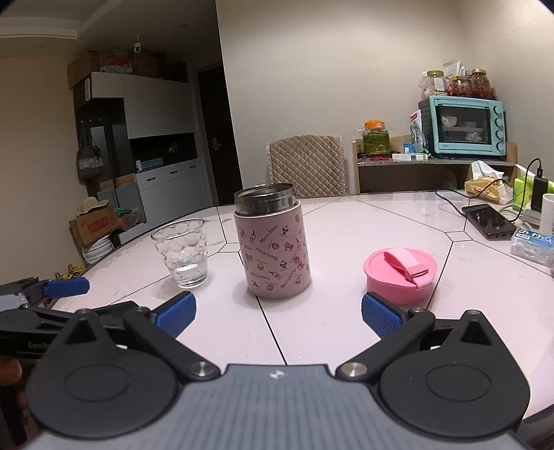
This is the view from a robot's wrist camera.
In camera coordinates, the spot at (232, 333) has a depth of 0.9 ft.
From where the picture was taken, the spot at (122, 179) is about 7.0 ft away.
The depth offset of the spot at (169, 207) relative to the spot at (261, 130) is 3.3 ft.
Measured point to point, the spot at (343, 66) and the spot at (232, 333) are 4.8 ft apart.
The spot at (343, 66) lies at roughly 4.0 ft from the camera.
Given the spot at (228, 77) and the spot at (174, 102), the farther one from the lens is the spot at (174, 102).
